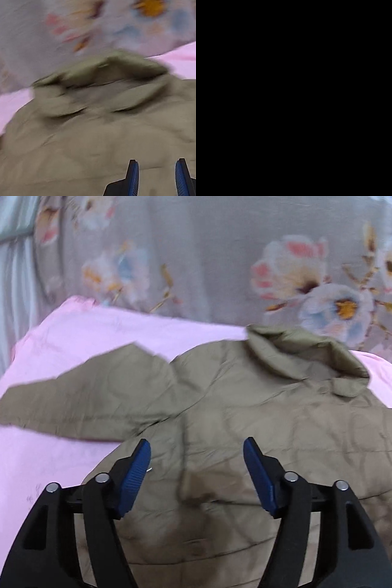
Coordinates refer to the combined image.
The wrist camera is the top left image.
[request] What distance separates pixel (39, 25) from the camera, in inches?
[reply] 18.6 inches
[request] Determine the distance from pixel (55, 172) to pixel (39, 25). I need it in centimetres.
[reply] 37.3 centimetres
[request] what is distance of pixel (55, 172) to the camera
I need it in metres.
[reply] 0.242 metres
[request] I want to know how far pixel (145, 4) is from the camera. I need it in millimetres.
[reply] 400 millimetres
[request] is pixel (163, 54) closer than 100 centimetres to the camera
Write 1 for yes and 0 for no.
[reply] 1
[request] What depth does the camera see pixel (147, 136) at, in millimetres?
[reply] 239 millimetres
